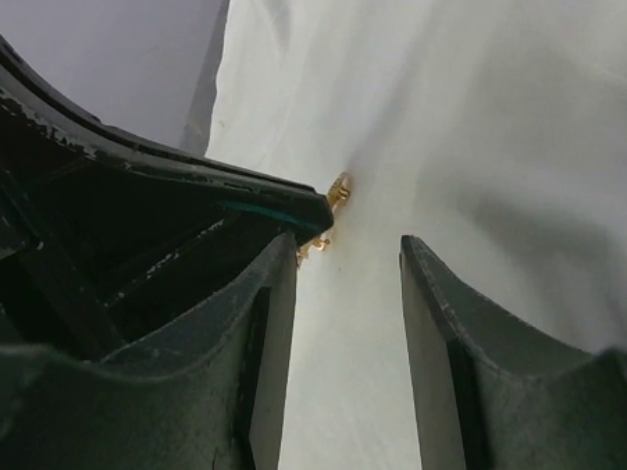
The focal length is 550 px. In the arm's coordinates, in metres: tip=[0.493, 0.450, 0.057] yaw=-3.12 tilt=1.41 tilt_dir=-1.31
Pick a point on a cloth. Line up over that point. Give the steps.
Cloth: at (551, 95)
Where the gripper would land: (439, 264)
Gap right in the picture ≈ 0.051 m
Gap up in the picture ≈ 0.033 m
Picture right, in the arm's axes = (cos(yaw), sin(yaw)) = (cos(-3.12), sin(-3.12)) = (-1.000, -0.022)
Picture up, in the arm's axes = (-sin(yaw), cos(yaw)) = (0.022, -1.000)
Move = gap right * picture right + gap up * picture up = 0.051 * (-1.000, -0.022) + 0.033 * (0.022, -1.000) = (-0.050, -0.034) m
New position = tip + move = (0.493, 0.450) + (-0.050, -0.034) = (0.443, 0.416) m
Distance to move = sqrt((-0.050)^2 + (-0.034)^2) = 0.060 m
Lined up to begin with (within 0.02 m)? 0.060 >= 0.02, so no
